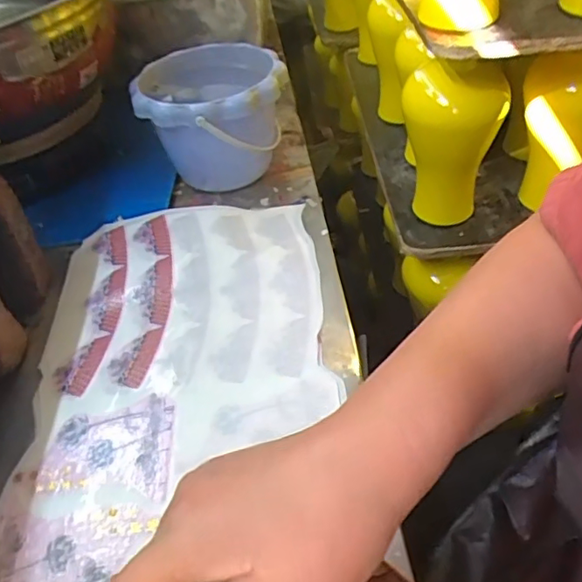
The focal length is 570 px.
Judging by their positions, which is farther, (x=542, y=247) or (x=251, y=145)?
(x=251, y=145)

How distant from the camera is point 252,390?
421 millimetres

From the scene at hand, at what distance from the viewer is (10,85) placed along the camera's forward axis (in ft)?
1.670

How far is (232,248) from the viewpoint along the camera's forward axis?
53.8 cm

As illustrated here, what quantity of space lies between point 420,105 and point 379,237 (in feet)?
1.801

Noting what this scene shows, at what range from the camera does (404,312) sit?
1.105 meters

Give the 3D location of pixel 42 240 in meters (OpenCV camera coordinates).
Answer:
(-0.254, -0.051, 0.585)

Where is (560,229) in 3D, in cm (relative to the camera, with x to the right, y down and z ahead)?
(15.0, -3.4, 31.9)

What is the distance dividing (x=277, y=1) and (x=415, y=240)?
6.416 ft

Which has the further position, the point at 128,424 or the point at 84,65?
the point at 84,65

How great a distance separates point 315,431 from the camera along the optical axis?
0.833 feet

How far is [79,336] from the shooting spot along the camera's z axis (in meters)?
0.485

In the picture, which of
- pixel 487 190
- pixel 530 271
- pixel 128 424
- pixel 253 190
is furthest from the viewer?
pixel 487 190

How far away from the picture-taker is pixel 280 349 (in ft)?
1.467

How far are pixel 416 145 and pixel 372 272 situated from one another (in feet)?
1.634

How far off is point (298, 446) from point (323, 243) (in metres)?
0.337

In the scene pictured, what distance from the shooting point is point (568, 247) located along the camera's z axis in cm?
31.4

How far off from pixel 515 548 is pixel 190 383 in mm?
244

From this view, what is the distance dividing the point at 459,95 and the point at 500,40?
0.267 ft

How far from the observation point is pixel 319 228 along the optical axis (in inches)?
22.23

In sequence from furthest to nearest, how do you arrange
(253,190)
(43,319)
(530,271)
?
(253,190) → (43,319) → (530,271)

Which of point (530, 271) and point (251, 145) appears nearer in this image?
point (530, 271)

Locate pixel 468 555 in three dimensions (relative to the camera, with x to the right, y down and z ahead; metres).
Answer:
(0.111, 0.164, 0.357)
